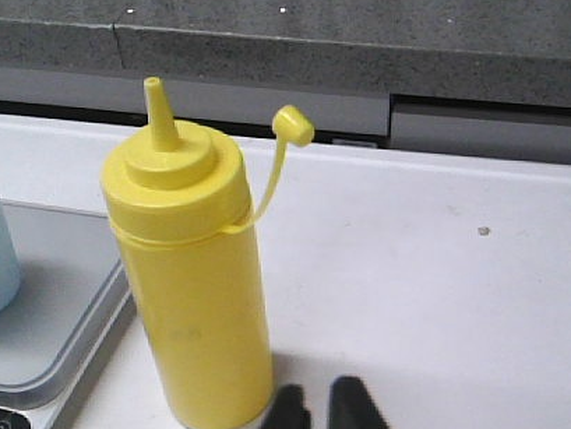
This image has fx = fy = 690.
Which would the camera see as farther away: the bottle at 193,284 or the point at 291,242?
The point at 291,242
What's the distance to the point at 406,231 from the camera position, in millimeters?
497mm
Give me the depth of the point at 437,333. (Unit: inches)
17in
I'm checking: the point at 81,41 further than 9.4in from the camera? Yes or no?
Yes
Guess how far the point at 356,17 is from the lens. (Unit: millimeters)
553mm
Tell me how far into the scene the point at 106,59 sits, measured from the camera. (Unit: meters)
0.58m
